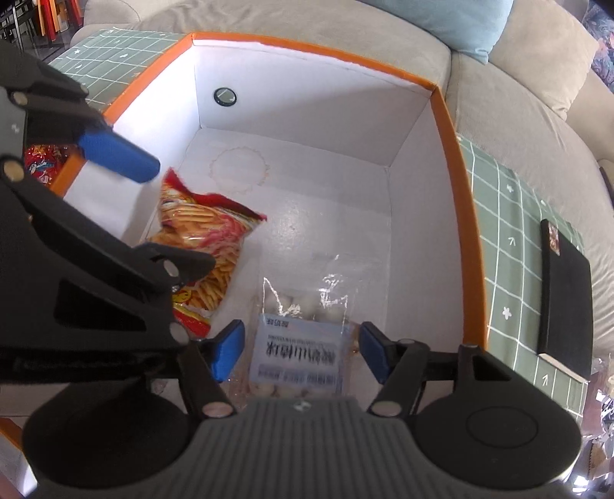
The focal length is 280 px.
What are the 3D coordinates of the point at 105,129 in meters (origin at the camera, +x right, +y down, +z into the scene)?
(-0.091, -0.060, 0.099)

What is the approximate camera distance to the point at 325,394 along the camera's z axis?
4.99 inches

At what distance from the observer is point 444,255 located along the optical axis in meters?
0.151

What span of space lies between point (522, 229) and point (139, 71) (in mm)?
587

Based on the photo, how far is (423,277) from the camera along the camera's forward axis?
0.568 ft

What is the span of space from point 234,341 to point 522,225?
1.233 ft

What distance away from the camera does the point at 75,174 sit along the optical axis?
0.359 ft

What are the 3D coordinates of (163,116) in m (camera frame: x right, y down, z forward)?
(-0.109, -0.112, 0.186)

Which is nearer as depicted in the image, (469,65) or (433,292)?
(433,292)

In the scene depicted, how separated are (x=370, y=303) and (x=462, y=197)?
0.370ft

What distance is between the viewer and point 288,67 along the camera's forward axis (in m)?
0.197

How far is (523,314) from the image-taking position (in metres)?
0.244

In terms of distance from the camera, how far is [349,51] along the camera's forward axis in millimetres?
402

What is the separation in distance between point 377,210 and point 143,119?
21.0 cm

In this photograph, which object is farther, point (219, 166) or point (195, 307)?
point (219, 166)

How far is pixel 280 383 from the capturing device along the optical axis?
130 mm

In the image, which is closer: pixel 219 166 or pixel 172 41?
pixel 219 166
